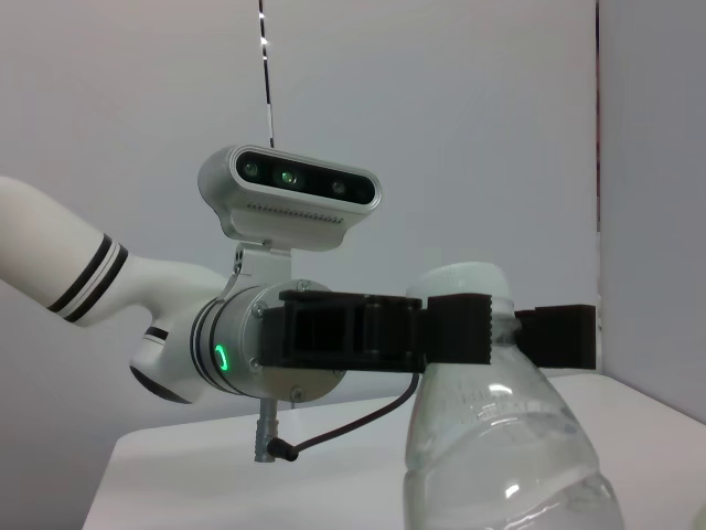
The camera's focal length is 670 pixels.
sensor-to-surface at (378, 422) distance	74.0 centimeters
the surface at (140, 98) camera range	71.9 centimeters
distance the surface at (110, 226) to the surface at (674, 179)	59.8 centimeters
the surface at (72, 24)–the surface at (308, 53) distance	24.5 centimeters
nearer the camera, the surface at (574, 106) or the surface at (72, 24)	The surface at (72, 24)
